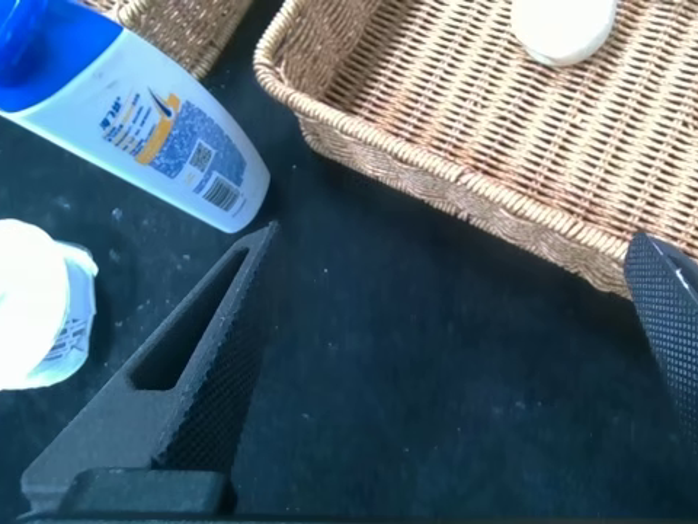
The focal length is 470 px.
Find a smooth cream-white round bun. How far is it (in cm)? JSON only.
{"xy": [563, 28], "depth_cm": 26.3}
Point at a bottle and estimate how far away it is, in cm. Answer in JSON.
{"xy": [60, 70], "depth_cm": 16.6}
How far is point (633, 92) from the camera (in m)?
0.28
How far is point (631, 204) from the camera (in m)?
0.26
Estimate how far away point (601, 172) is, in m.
0.27
